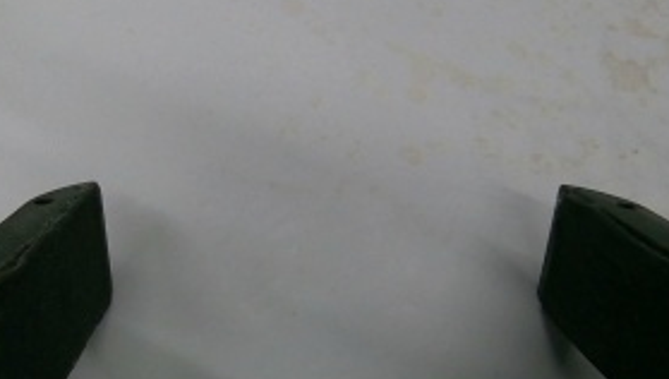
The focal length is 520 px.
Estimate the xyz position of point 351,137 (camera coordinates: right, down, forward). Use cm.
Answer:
(0.3, -1.2, 11.8)

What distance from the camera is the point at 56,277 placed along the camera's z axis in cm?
6.9

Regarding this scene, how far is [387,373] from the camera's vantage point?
96 millimetres

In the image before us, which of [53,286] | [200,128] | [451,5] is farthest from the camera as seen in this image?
[451,5]

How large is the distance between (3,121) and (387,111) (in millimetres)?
87

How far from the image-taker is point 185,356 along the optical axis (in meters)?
0.093

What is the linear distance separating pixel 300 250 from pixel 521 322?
44mm

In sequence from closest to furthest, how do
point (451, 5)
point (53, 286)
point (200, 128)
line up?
1. point (53, 286)
2. point (200, 128)
3. point (451, 5)

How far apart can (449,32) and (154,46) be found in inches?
2.91

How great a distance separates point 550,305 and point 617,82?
0.063 meters

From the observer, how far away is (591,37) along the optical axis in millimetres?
139

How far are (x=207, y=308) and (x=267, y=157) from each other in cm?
3.5

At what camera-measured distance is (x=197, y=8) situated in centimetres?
13.1

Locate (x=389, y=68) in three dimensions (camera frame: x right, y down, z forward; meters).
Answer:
(0.013, -0.029, 0.128)

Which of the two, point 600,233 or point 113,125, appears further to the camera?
point 113,125

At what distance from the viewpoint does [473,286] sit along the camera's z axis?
0.344 ft

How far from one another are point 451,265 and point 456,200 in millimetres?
15

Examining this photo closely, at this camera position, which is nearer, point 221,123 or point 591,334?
point 591,334

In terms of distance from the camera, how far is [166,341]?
0.093 m

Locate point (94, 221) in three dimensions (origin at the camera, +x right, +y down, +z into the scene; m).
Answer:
(-0.039, 0.005, 0.081)

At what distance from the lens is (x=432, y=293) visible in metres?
0.104

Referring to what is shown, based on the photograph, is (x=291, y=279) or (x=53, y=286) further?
(x=291, y=279)

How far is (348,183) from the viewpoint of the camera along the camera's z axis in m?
0.113
